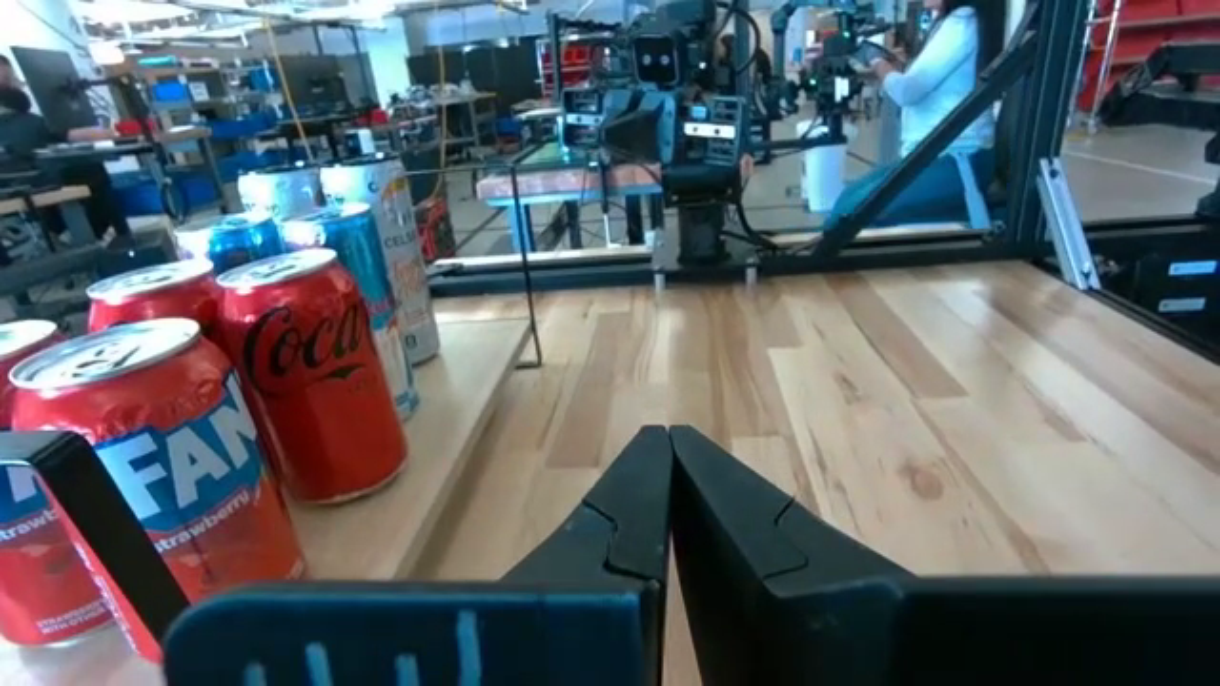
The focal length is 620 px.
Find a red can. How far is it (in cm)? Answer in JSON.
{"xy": [294, 313], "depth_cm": 28.0}
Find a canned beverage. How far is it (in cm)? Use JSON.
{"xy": [239, 239], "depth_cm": 35.3}
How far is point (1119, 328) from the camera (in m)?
0.527
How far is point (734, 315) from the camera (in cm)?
64.4
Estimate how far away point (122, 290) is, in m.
0.285
